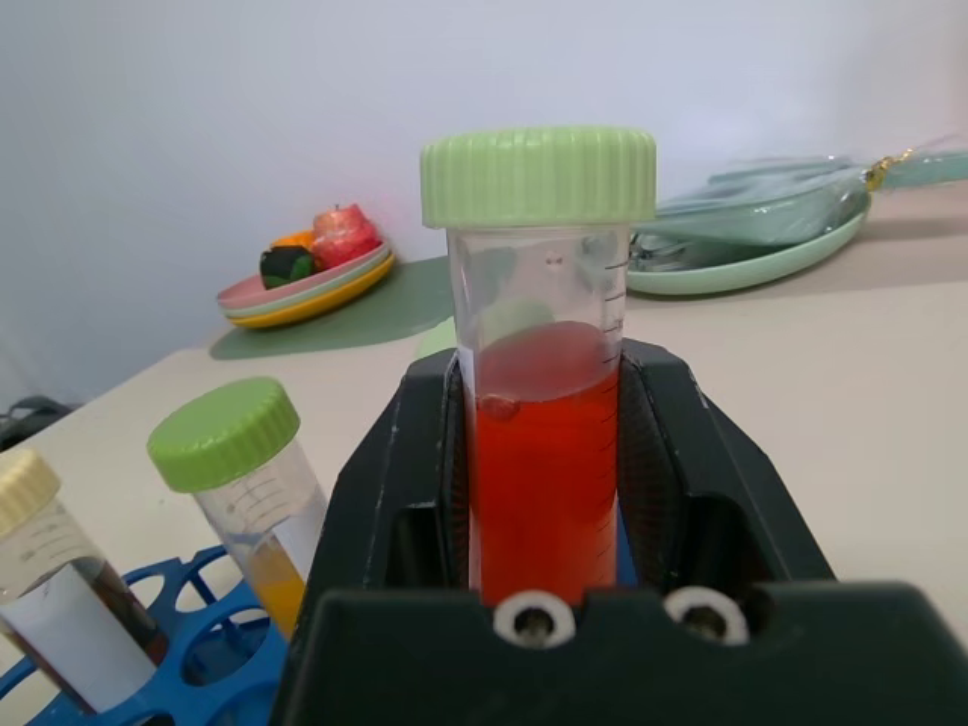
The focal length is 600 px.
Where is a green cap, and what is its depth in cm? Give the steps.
Position in the image: (223, 434)
Edge pixels: (157, 468), (290, 402)
Size in the image = sqrt((290 - 157)**2 + (468 - 402)**2) = 148 px
Real size ~ 3.3 cm
Depth = focal length * real size / size in the image = 600 * 3.3 / 148 = 13.4 cm
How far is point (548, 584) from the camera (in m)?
0.09
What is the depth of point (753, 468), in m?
0.07
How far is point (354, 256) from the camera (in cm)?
68.1
